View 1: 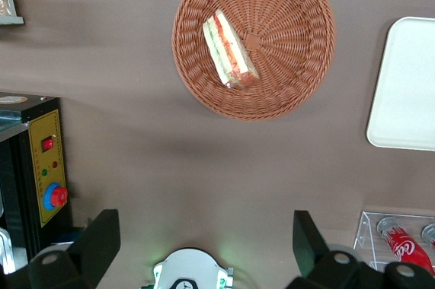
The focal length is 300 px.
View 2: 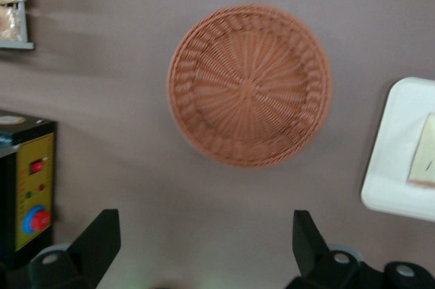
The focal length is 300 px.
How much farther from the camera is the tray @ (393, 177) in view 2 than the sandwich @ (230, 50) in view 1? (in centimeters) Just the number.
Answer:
8.8
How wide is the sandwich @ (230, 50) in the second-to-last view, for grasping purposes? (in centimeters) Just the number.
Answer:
5.8
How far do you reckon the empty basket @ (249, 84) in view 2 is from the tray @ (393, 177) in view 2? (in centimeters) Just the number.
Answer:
33.9
